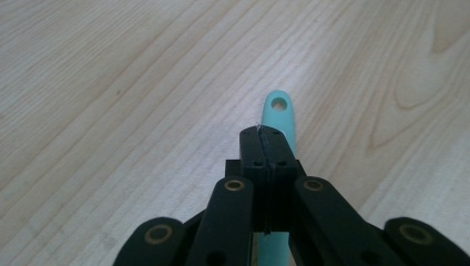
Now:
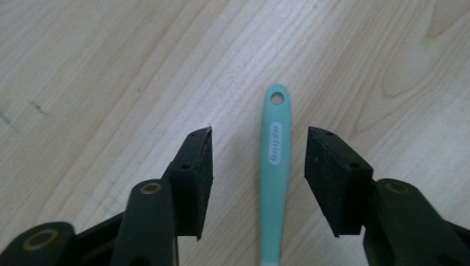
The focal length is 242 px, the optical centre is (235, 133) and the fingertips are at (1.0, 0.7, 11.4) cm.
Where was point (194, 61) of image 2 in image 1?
[186, 65]
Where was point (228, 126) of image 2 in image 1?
[222, 135]
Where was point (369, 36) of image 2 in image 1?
[373, 48]
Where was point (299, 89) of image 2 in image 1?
[304, 97]
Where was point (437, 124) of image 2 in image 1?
[464, 140]
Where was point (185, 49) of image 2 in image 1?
[178, 53]
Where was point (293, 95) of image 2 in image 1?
[297, 103]
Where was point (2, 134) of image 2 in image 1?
out of view
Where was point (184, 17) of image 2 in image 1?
[179, 24]
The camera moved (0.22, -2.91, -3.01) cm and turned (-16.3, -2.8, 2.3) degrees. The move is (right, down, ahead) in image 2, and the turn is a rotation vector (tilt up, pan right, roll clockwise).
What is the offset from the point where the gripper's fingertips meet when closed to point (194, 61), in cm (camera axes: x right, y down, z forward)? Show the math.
In image 1: (186, 65)
Lens distortion: small
With the camera's turn undone = (186, 65) rotated by (16.3, 2.8, -2.3) degrees = (188, -15)
Parallax in y = -15 - 61 = -76 px
Pixels from centre = -15 - 133 = -148 px
Depth = (focal length · move down - pixels from centre · move ahead) / parallax = (242 · (-2.91) - (-148) · (-3.01)) / (-76) = (-704.22 - 445.48) / (-76) = -1149.7 / (-76) = 15.1 cm
Right of the camera = (x - centre x) · depth / focal length = (194 - 235) · 15.1 / 242 = -2.6 cm
Down from the camera = (y - centre y) · depth / focal length = (61 - 133) · 15.1 / 242 = -4.5 cm
Offset = (right, down, depth) - fingertips = (-2.6, -4.5, 15.1) - (1.0, 0.7, 11.4) = (-3.6, -5.2, 3.7) cm
Between the fingers? no
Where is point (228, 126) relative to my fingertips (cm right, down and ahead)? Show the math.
In image 1: (222, 135)
Lens distortion: small
With the camera's turn undone = (222, 135) rotated by (16.3, 2.8, -2.3) degrees = (232, 65)
Parallax in y = 65 - 126 = -61 px
Pixels from centre = 65 - 133 = -68 px
Depth = (focal length · move down - pixels from centre · move ahead) / parallax = (242 · (-2.91) - (-68) · (-3.01)) / (-61) = (-704.22 - 204.68) / (-61) = -908.9 / (-61) = 14.9 cm
Right of the camera = (x - centre x) · depth / focal length = (228 - 235) · 14.9 / 242 = -0.4 cm
Down from the camera = (y - centre y) · depth / focal length = (126 - 133) · 14.9 / 242 = -0.4 cm
Offset = (right, down, depth) - fingertips = (-0.4, -0.4, 14.9) - (1.0, 0.7, 11.4) = (-1.4, -1.1, 3.5) cm
Between the fingers? no
